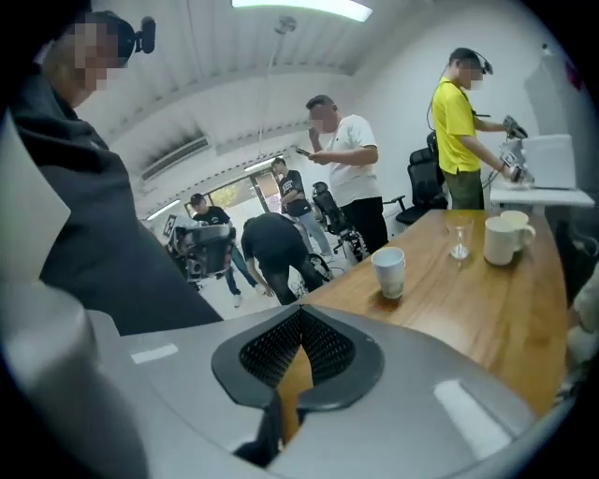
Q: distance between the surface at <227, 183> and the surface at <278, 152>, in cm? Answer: About 204.2 centimetres apart.
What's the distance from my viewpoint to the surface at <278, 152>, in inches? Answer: 172.4 inches or so.
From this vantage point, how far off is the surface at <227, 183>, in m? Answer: It's 4.356 metres away.
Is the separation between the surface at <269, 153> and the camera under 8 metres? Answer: yes
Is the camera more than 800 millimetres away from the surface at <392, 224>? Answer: yes
